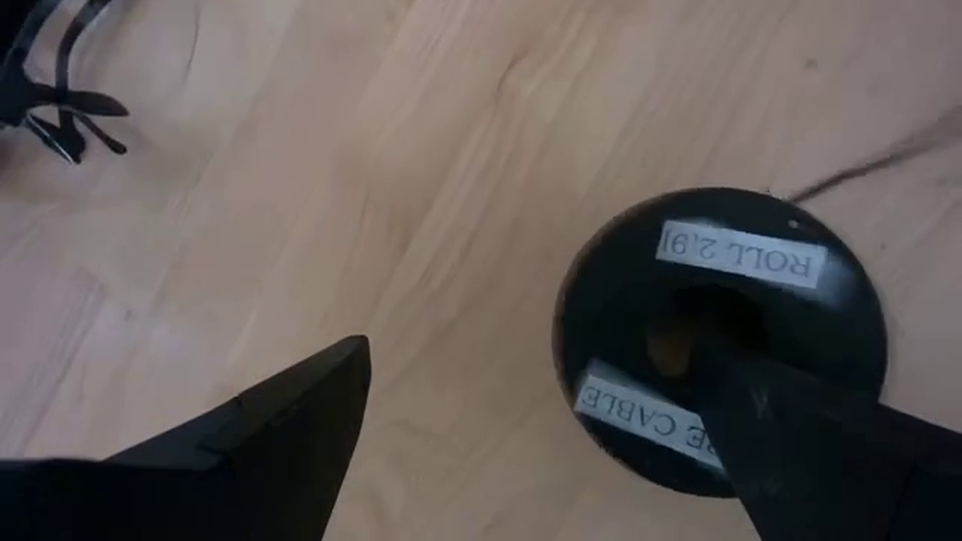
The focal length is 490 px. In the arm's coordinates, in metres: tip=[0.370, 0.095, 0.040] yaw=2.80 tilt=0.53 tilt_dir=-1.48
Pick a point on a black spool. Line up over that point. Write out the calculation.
Black spool: pixel (609, 313)
Where the gripper would land: (549, 354)
Gap right in the picture ≈ 0.018 m
Gap up in the picture ≈ 0.012 m
Picture right, in the arm's axes = (cos(yaw), sin(yaw)) = (cos(2.80), sin(2.80)) = (-0.942, 0.335)
Picture up, in the arm's axes = (-sin(yaw), cos(yaw)) = (-0.335, -0.942)
Move = gap right · picture right + gap up · picture up = 0.018 · (-0.942, 0.335) + 0.012 · (-0.335, -0.942) = (-0.021, -0.005) m
Goal = tip + move = (0.370, 0.095) + (-0.021, -0.005) = (0.349, 0.090) m
Distance to move = √((-0.021)² + (-0.005)²) = 0.022 m
Lined up already (within 0.02 m)? 0.022 ≥ 0.02, so no
